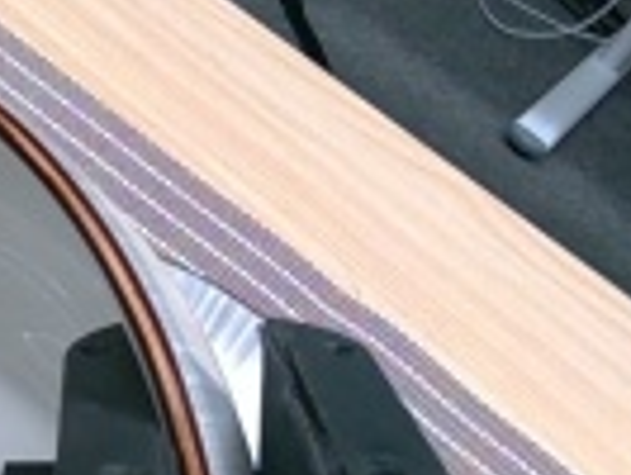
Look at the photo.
What's nearer the camera in this picture, pixel (462,249) or pixel (476,7)?
pixel (462,249)
From the camera, how far is pixel (533,40)? A rough figure will do.
199 centimeters
What is the distance between the camera and pixel (239,116)? A rough figure will do.
40 centimeters
